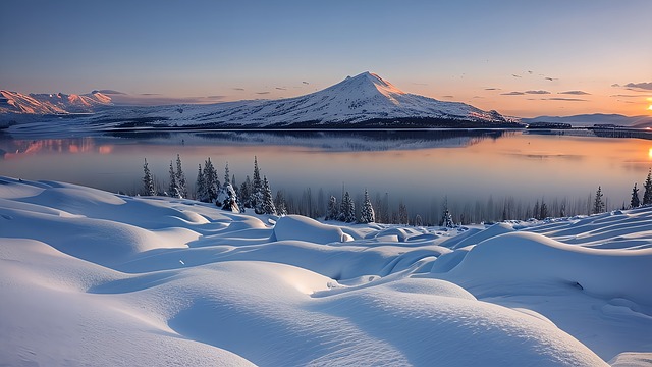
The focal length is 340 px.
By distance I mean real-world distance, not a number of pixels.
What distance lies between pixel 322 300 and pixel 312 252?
745 centimetres

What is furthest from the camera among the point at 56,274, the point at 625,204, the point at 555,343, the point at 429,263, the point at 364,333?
the point at 625,204

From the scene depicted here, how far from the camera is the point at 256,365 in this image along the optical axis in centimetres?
438

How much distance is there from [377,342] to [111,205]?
2646 cm

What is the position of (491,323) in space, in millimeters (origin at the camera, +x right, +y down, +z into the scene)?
(2102, 1779, 4355)

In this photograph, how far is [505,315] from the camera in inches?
180

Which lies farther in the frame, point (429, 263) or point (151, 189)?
point (151, 189)

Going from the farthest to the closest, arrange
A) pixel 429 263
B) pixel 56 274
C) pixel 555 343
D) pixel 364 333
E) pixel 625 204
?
1. pixel 625 204
2. pixel 429 263
3. pixel 56 274
4. pixel 364 333
5. pixel 555 343

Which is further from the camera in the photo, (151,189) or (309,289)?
(151,189)

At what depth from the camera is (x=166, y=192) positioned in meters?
66.4

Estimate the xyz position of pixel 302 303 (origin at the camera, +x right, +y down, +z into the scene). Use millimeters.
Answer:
(-437, 2186, 6262)

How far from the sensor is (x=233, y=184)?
233ft

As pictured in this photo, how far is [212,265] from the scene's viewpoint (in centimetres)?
841

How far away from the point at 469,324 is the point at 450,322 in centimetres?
24

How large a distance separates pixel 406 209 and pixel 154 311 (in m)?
57.6

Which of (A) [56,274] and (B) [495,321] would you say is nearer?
(B) [495,321]

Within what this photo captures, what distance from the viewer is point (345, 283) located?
1066 centimetres

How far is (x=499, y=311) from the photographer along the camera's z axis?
15.7 ft

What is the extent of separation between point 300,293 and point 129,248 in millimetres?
9694

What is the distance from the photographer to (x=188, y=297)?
6219 mm

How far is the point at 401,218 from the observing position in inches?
2184

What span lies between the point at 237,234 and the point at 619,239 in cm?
1746

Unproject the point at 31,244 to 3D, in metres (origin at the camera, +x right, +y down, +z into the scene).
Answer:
(-7.75, 1.59, 9.02)
